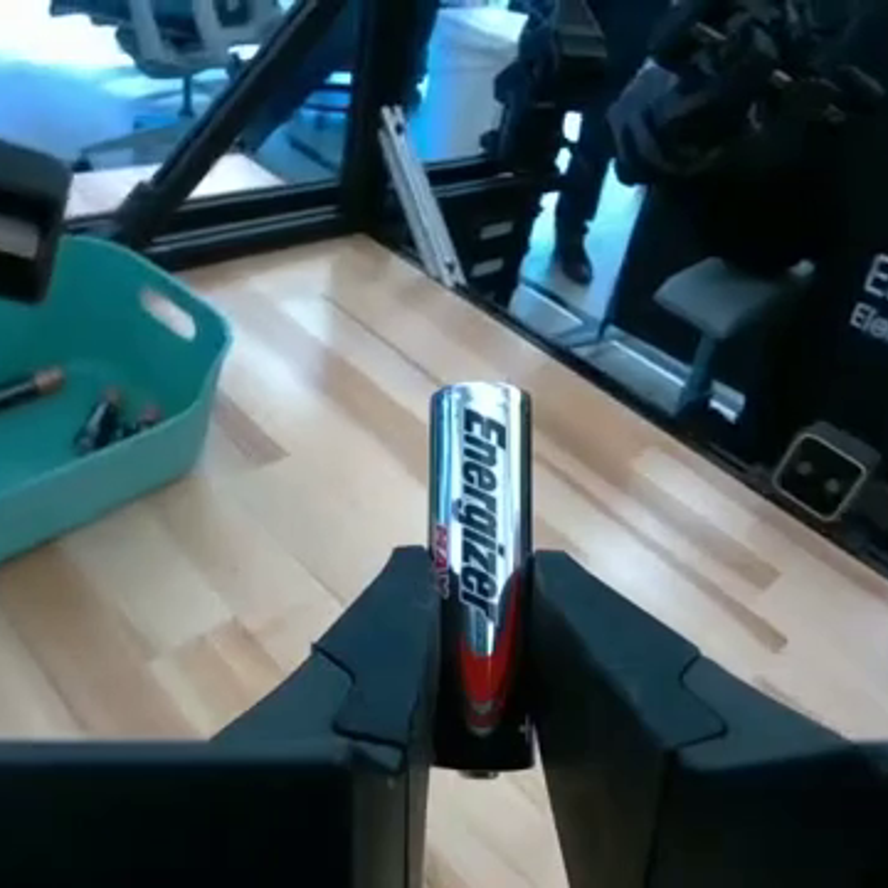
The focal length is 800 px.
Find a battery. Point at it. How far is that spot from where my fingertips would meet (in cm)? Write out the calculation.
Where the fingertips would meet: pixel (489, 591), depth ≈ 11.0 cm
Battery: pixel (482, 415), depth ≈ 10.4 cm
Forward = object depth − fingertip depth = 10.4 − 11.0 = -0.6 cm
Right of the fingertips ≈ -0.1 cm
Down from the fingertips ≈ -2.4 cm
Total distance = √(forward² + right² + down²) = √((-0.6)² + (-0.1)² + (-2.4)²) = 2.5 cm
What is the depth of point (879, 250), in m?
0.60
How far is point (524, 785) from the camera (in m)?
0.33
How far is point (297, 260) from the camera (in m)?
0.67
